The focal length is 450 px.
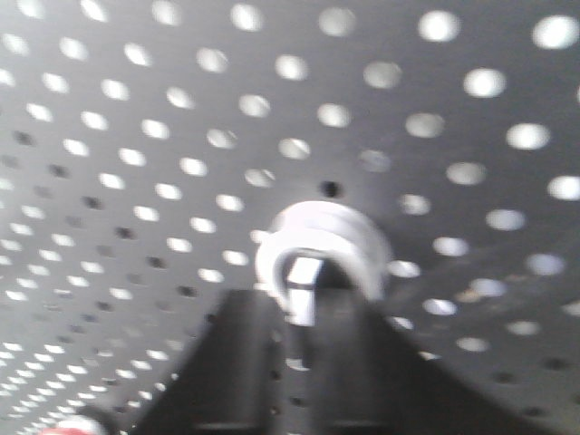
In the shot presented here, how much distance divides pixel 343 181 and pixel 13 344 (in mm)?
225

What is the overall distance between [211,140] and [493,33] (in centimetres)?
8.1

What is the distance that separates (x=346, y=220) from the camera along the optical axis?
0.125m

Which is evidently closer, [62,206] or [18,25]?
[18,25]

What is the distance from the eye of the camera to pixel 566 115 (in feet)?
0.353

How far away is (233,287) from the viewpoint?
0.553ft

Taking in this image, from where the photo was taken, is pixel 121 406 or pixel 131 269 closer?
pixel 131 269

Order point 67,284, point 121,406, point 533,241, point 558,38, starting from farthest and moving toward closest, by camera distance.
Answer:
1. point 121,406
2. point 67,284
3. point 533,241
4. point 558,38

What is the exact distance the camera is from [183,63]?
12.4 centimetres

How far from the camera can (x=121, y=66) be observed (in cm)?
13.2

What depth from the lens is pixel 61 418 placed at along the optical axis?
0.283m

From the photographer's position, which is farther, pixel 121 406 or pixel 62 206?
pixel 121 406

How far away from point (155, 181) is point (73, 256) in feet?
0.202

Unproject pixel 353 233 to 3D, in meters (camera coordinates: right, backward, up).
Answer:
(0.018, -0.121, -0.008)

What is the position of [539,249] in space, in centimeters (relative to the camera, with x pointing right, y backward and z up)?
(7.0, -12.6, -1.3)

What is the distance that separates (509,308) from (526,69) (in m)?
0.067

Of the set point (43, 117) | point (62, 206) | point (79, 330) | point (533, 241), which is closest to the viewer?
point (533, 241)

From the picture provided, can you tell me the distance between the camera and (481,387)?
0.476ft

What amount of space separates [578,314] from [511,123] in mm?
65

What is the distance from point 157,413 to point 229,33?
0.088 m

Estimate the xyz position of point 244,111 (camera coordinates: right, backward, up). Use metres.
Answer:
(-0.013, -0.128, 0.026)

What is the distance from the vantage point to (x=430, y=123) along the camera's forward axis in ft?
0.384

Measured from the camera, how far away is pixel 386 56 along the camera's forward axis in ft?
0.355
